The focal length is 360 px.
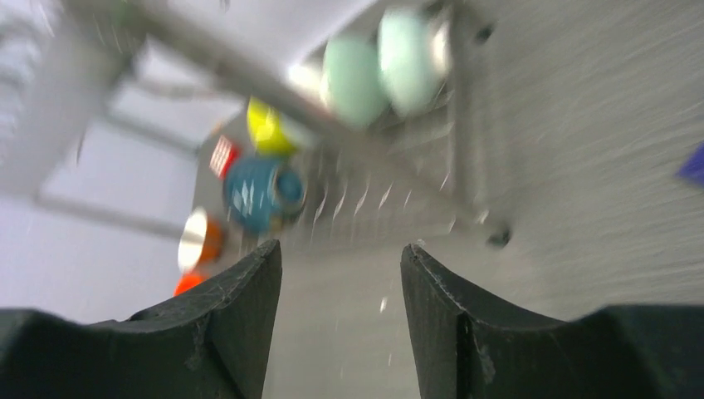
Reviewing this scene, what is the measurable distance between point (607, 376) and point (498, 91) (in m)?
0.426

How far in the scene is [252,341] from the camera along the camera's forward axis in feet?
0.328

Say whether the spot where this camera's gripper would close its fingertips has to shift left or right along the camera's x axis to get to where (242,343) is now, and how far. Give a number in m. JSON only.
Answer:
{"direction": "left", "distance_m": 0.024}

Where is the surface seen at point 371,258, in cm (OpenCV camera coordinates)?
(3.1, 7.1, 47.4)

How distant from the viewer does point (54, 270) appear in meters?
0.734

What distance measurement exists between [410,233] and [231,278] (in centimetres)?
36.2

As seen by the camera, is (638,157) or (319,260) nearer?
(638,157)

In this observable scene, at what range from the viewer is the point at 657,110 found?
0.988ft

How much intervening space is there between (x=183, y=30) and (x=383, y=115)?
1.315 ft

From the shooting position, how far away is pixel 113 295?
0.801 metres

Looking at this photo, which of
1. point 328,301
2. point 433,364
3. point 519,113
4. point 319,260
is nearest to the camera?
point 433,364

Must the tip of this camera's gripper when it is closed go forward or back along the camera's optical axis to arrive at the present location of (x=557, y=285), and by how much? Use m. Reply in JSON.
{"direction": "forward", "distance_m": 0.170}

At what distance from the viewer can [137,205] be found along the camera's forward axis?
2.932 ft

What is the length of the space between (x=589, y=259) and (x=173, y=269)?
90.4cm

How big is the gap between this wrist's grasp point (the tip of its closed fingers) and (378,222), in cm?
33.5

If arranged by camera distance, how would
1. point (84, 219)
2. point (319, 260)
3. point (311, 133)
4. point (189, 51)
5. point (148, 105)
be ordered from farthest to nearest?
point (148, 105)
point (84, 219)
point (319, 260)
point (311, 133)
point (189, 51)

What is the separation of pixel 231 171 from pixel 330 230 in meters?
0.167

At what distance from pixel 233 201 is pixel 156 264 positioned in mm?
558

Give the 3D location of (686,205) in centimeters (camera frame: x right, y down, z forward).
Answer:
(26.1, 0.1, 27.4)

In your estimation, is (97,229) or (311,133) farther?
(97,229)

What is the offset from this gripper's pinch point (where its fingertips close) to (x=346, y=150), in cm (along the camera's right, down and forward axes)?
(0.2, -4.8, 5.3)

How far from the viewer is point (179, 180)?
3.279ft

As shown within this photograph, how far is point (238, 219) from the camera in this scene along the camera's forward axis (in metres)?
0.473

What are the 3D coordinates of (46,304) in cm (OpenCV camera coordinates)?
(-60.4, 20.1, 71.0)

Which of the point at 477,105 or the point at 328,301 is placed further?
the point at 328,301

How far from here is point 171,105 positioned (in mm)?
885

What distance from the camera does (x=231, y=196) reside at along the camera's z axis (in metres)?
0.464
